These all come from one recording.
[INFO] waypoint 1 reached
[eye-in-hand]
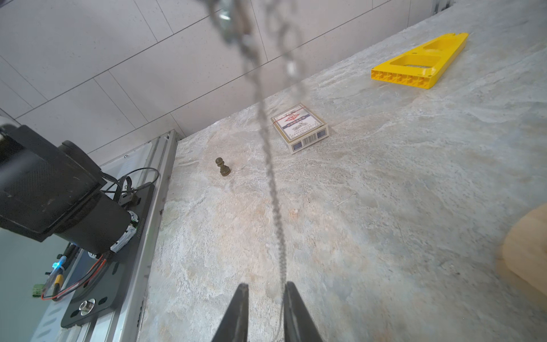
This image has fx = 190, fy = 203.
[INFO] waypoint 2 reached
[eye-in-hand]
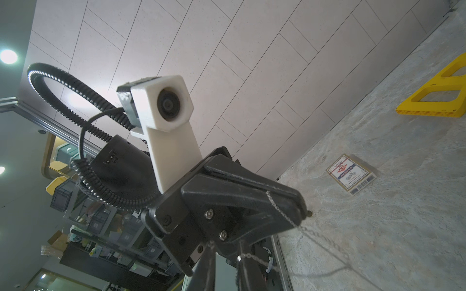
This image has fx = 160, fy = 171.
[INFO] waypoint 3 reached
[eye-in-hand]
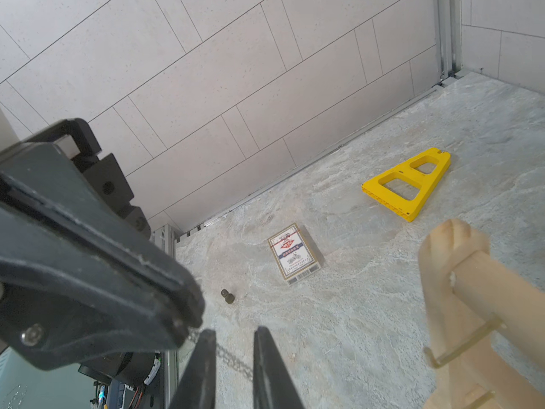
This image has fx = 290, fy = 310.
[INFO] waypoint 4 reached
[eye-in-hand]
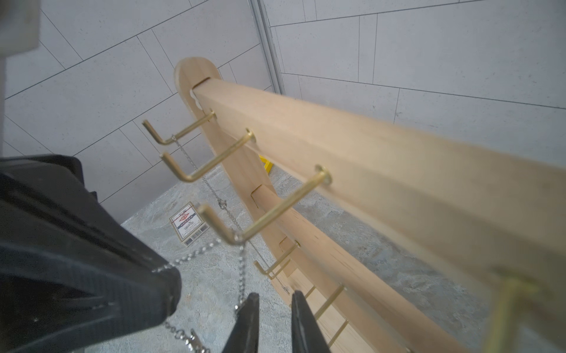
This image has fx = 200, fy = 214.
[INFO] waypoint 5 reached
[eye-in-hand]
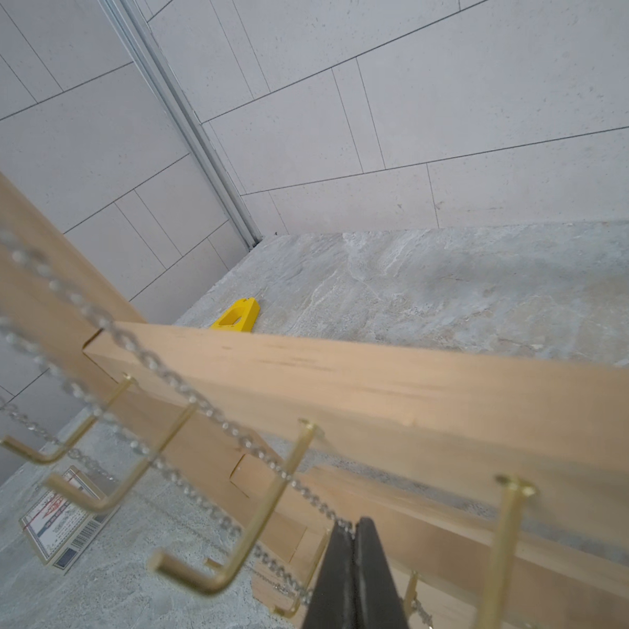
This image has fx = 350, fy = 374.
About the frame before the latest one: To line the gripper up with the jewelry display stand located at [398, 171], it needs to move 25mm to the right.
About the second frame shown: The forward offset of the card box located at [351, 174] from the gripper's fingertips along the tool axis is 264mm.
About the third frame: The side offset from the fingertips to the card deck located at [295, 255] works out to 100mm to the right.
